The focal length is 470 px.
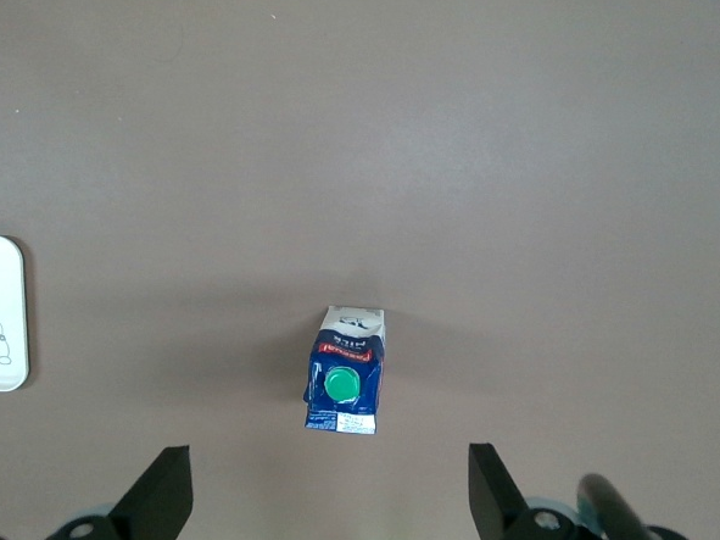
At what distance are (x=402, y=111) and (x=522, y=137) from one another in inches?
6.14

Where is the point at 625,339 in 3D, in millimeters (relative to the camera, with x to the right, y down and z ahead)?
(360, 94, 632)

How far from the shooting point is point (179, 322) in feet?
2.134

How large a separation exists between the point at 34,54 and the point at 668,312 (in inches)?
35.42

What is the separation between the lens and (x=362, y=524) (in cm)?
67.9

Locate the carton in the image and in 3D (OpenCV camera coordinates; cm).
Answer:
(345, 372), at (-1.4, 9.7, 44.3)

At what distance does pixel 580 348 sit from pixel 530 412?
0.112 m

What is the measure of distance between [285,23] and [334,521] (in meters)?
0.685

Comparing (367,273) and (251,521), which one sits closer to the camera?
(367,273)

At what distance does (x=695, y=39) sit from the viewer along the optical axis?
582mm

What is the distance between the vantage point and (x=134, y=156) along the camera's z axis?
624 millimetres

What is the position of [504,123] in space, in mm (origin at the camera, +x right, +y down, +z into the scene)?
(184, -186, 602)

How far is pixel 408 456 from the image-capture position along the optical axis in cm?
66.3

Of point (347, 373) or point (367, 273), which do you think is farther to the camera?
point (367, 273)

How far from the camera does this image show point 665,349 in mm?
632

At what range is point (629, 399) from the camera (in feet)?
2.107

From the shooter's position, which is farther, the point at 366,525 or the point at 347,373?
the point at 366,525

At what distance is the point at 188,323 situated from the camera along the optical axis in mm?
650
